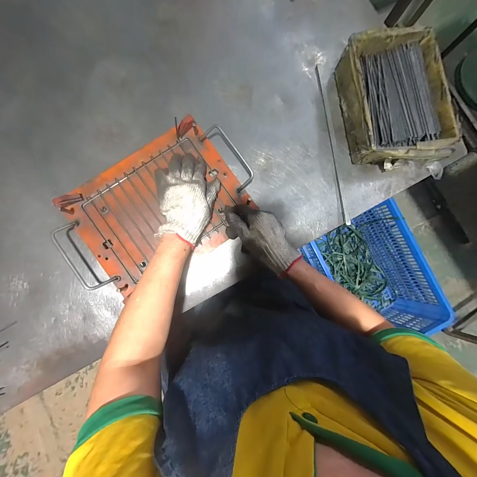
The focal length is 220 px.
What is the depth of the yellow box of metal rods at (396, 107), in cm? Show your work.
Edges: (366, 30), (392, 169)
Physical size ≈ 29.1 cm
Size in the image = sqrt((392 - 366)^2 + (169 - 30)^2) = 141 px
Depth = focal length * physical size / size in the image = 220 * 29.1 / 141 = 45.4 cm
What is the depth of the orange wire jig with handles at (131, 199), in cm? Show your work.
Edges: (68, 264), (242, 157)
Physical size ≈ 39.1 cm
Size in the image = sqrt((242 - 68)^2 + (264 - 157)^2) = 204 px
Depth = focal length * physical size / size in the image = 220 * 39.1 / 204 = 42.2 cm
